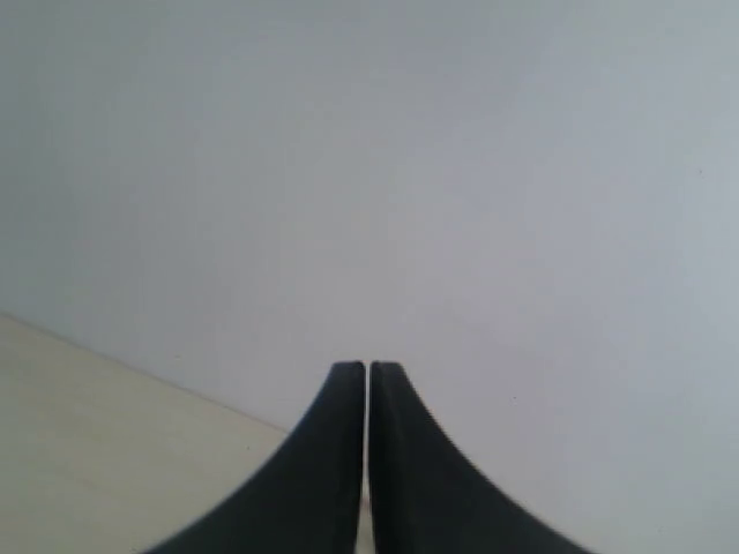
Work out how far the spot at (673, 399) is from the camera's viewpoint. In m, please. 0.769 metres
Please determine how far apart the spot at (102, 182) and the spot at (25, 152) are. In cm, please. 7.7 centimetres
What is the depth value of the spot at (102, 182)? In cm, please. 60.8 centimetres
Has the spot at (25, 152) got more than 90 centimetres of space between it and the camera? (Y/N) N
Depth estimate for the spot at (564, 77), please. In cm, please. 63.1 centimetres
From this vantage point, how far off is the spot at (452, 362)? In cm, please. 71.7 centimetres
